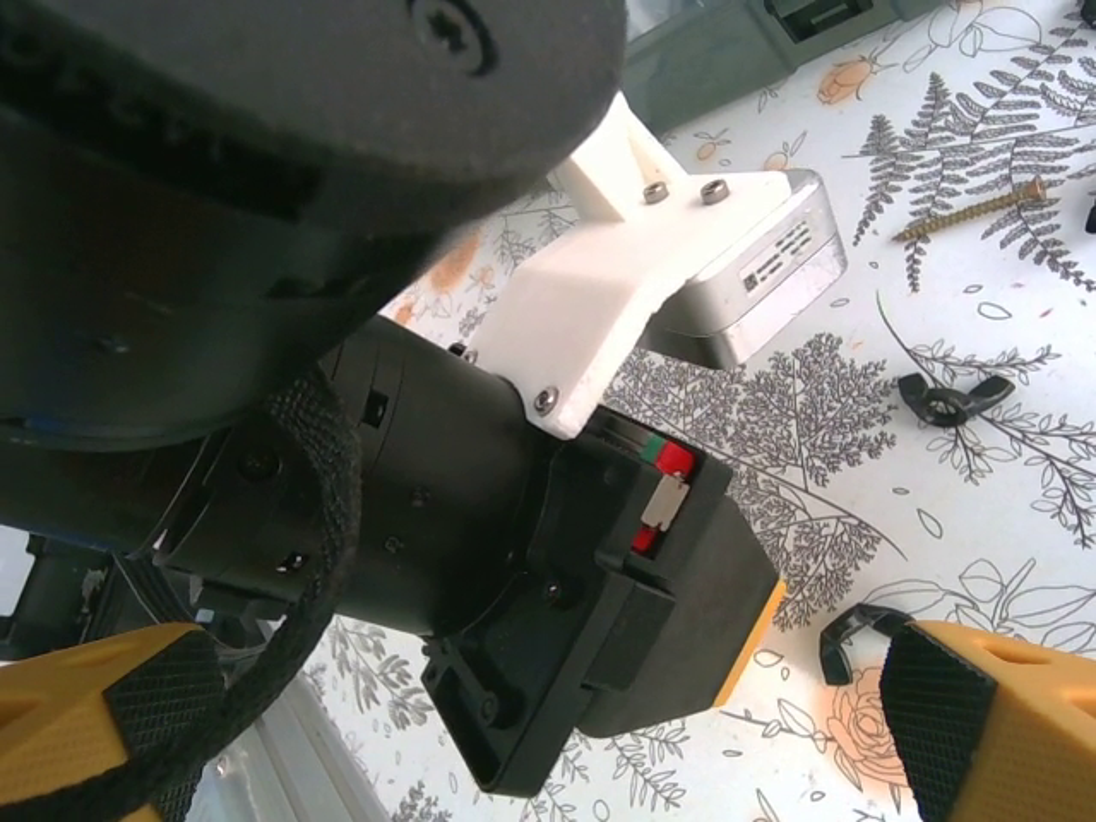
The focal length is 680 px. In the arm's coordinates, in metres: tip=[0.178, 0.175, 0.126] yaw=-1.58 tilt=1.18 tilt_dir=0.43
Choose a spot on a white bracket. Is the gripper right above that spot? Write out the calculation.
White bracket: pixel (600, 291)
Spot straight below the gripper: (888, 717)
Offset right in the image ≈ 0.003 m
Offset up in the image ≈ 0.069 m
Image right, in the arm's axes = (cos(yaw), sin(yaw)) = (cos(-1.58), sin(-1.58)) = (-0.009, -1.000)
Image up, in the arm's axes = (-sin(yaw), cos(yaw)) = (1.000, -0.009)
Move = offset right * image right + offset up * image up = 0.003 * (-0.009, -1.000) + 0.069 * (1.000, -0.009) = (0.069, -0.004) m
Goal = tip + move = (0.178, 0.175) + (0.069, -0.004) = (0.247, 0.171) m
Distance to move = sqrt(0.069^2 + (-0.004)^2) = 0.069 m
Lined up (within 0.02 m)? 0.069 >= 0.02, so no
